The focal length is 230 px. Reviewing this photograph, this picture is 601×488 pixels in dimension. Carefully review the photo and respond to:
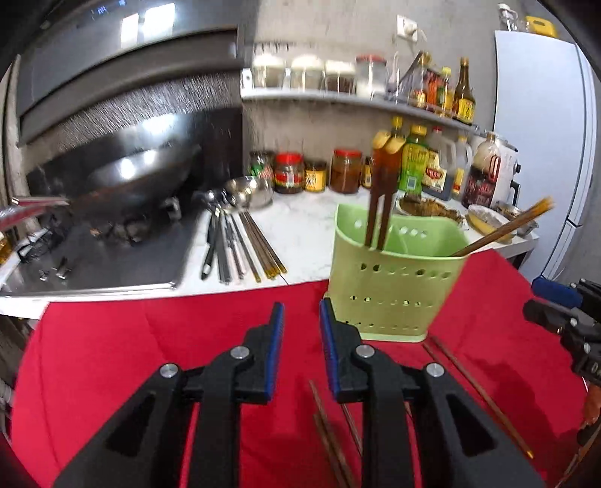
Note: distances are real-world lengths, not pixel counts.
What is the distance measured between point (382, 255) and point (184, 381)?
6.75 inches

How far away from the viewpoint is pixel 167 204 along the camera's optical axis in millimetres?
447

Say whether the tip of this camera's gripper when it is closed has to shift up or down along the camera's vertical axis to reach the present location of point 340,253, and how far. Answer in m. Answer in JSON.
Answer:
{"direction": "up", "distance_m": 0.034}

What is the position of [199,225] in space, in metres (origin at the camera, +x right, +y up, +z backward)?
(-0.223, 0.060, -0.478)

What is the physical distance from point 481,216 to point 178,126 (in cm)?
90.3

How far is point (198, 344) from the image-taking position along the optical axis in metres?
0.239

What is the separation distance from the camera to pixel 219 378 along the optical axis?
65mm

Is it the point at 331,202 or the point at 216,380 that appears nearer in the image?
the point at 216,380

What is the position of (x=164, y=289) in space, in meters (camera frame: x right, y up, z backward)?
(-0.206, -0.055, -0.307)

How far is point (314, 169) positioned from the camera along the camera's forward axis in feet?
2.080

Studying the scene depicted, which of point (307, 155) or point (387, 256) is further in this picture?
point (307, 155)

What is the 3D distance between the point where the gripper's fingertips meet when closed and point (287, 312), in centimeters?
16.7

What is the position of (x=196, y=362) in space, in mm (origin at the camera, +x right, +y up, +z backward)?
(-116, -123, -220)

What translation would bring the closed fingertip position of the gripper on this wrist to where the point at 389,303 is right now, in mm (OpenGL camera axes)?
(92, -18, -92)

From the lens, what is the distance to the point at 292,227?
487mm

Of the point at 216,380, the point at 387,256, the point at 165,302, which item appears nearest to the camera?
the point at 216,380

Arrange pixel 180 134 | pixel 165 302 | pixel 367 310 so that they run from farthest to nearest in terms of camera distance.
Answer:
pixel 180 134, pixel 165 302, pixel 367 310

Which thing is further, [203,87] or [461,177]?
[461,177]

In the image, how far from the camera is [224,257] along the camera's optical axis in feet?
1.266

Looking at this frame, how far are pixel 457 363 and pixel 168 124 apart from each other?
31.76 inches

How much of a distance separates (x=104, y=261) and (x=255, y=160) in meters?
0.452

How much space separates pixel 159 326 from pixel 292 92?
52.0cm

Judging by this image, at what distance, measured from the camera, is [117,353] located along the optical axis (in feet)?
0.671

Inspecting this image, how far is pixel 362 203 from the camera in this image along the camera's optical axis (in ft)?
2.029

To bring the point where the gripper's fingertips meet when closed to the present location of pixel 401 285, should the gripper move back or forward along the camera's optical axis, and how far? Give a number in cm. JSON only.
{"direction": "forward", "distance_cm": 7.5}

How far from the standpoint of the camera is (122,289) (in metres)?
0.292

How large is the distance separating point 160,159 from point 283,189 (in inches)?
14.13
